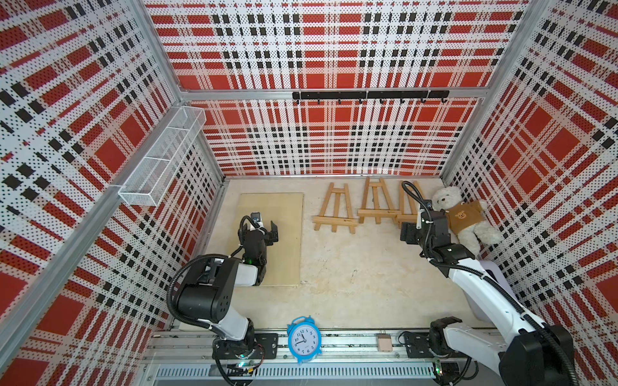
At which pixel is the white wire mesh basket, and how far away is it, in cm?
(148, 180), 70.7 cm
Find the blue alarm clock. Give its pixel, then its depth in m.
(304, 335), 0.750 m
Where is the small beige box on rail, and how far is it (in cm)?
(384, 340), 74.8 cm
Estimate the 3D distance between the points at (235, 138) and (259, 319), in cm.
77.6
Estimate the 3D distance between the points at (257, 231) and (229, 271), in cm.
26.5
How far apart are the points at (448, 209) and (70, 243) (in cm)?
120.0
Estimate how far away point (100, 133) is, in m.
0.604
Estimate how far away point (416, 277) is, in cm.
90.3
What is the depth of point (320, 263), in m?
0.932
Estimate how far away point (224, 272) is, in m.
0.498
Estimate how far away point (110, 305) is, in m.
0.630
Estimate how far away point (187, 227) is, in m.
0.988
